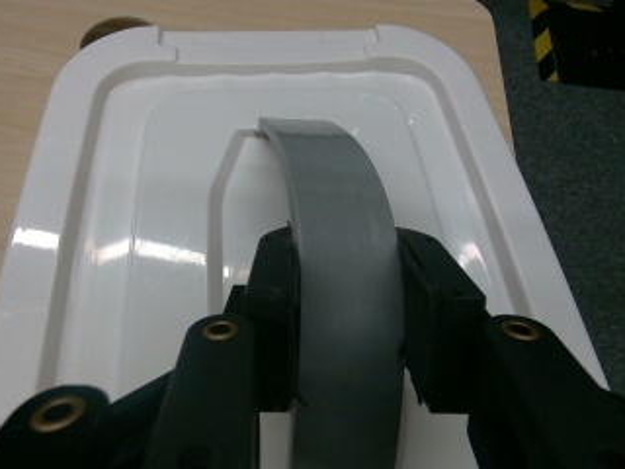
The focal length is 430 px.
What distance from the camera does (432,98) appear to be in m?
0.219

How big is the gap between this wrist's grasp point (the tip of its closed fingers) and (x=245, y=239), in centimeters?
8.8

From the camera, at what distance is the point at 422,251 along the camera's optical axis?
0.293 ft

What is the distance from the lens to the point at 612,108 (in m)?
1.188

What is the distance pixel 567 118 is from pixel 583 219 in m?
0.316

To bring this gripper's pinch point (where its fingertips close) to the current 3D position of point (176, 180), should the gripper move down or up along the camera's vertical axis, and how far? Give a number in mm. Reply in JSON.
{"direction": "up", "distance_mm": 32}

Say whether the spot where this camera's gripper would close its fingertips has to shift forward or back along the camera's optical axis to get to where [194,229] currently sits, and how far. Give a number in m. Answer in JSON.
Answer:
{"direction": "forward", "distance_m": 0.080}

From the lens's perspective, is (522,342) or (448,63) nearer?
(522,342)

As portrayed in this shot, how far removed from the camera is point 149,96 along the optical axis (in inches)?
8.65

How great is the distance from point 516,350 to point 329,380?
35mm

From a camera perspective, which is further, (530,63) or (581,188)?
(530,63)

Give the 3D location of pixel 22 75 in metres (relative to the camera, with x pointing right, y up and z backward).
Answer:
(-0.178, 0.098, -0.257)

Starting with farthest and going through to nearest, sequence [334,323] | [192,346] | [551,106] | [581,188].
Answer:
1. [551,106]
2. [581,188]
3. [334,323]
4. [192,346]

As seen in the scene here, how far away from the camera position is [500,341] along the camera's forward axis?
67 mm

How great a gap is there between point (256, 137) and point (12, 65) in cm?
17.4

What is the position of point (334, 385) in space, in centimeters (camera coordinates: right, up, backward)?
(0.4, -3.0, -8.3)

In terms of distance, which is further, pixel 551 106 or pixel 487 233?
pixel 551 106

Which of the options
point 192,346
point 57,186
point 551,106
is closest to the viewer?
point 192,346

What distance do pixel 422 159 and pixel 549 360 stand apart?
150mm

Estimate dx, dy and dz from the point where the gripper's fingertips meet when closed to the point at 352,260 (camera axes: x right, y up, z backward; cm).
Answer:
(0.1, 0.1, 2.2)

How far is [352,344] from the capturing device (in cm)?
8.5

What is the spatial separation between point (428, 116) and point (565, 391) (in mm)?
178

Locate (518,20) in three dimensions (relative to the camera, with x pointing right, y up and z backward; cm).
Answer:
(63.6, 66.1, -130.7)

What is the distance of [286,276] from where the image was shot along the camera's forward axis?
80mm

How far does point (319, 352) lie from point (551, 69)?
54.50 inches

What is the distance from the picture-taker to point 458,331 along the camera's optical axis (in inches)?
2.90

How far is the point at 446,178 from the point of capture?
197 millimetres
